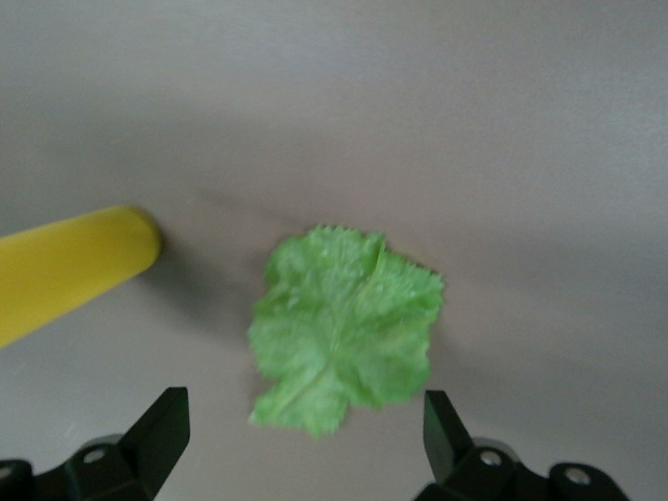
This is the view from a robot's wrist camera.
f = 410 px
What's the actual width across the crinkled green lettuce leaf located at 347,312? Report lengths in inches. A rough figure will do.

4 in.

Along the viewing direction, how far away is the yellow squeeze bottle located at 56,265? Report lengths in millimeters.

199 mm.

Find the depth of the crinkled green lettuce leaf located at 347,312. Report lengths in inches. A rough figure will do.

10 in.

